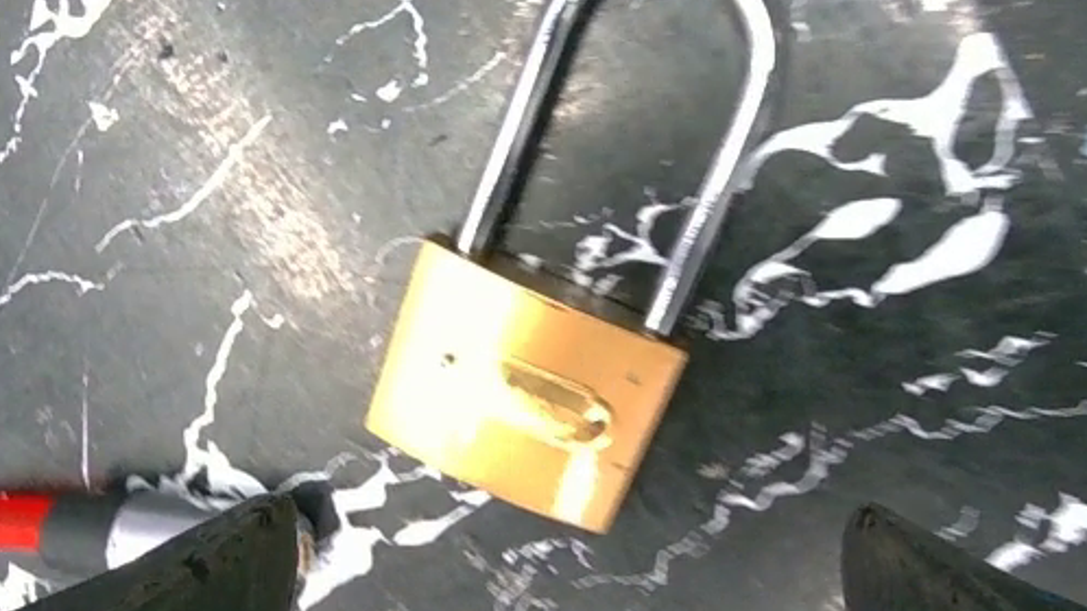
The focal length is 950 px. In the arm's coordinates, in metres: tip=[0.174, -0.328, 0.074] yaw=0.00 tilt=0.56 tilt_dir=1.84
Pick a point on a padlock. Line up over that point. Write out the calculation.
Padlock: at (531, 385)
Spot straight below the gripper: (606, 420)
Offset right in the image ≈ -0.015 m
Offset up in the image ≈ 0.007 m
Image right, in the arm's axes = (cos(yaw), sin(yaw)) = (cos(0.00), sin(0.00)) = (1.000, 0.000)
Image up, in the arm's axes = (-sin(yaw), cos(yaw)) = (0.000, 1.000)
Move = offset right × image right + offset up × image up = -0.015 × (1.000, 0.000) + 0.007 × (0.000, 1.000) = (-0.015, 0.007) m
Goal = tip + move = (0.174, -0.328) + (-0.015, 0.007) = (0.159, -0.321) m
Distance to move = √((-0.015)² + 0.007²) = 0.017 m
Already lined up (within 0.02 m)? 0.017 < 0.02, so yes
